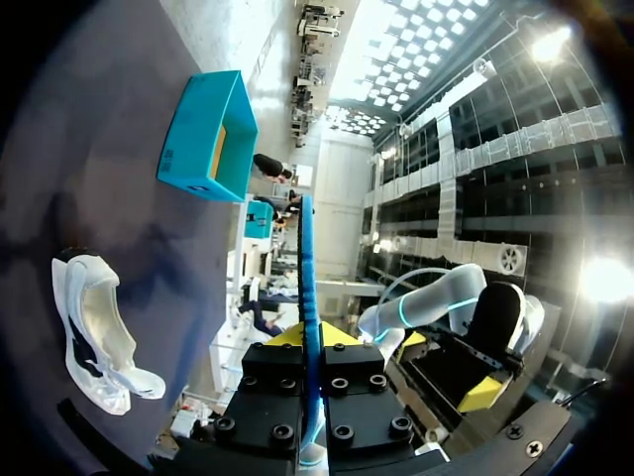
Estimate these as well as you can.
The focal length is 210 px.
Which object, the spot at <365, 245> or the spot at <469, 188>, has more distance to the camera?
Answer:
the spot at <365, 245>
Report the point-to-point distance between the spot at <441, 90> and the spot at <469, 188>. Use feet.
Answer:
approx. 10.2 ft
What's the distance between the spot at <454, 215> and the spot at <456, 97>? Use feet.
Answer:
approx. 10.4 ft
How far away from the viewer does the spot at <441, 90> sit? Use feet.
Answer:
approx. 13.1 ft
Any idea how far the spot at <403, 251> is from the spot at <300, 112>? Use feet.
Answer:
approx. 19.6 ft
